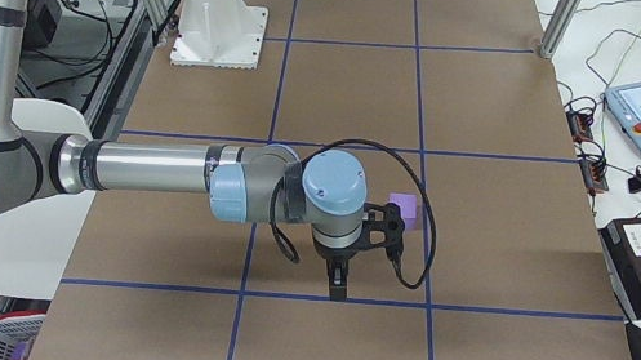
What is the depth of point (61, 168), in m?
0.706
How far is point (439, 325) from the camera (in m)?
0.979
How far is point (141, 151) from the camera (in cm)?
72.0
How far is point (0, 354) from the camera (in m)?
1.671
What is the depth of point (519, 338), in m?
0.965
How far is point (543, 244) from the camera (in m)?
1.085
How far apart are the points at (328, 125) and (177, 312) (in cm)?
59.0
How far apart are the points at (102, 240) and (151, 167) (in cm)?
48.6
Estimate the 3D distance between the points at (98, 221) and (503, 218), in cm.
95.3
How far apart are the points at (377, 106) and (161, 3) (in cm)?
69.5
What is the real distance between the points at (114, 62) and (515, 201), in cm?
210.8
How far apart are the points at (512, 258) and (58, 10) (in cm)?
262.8
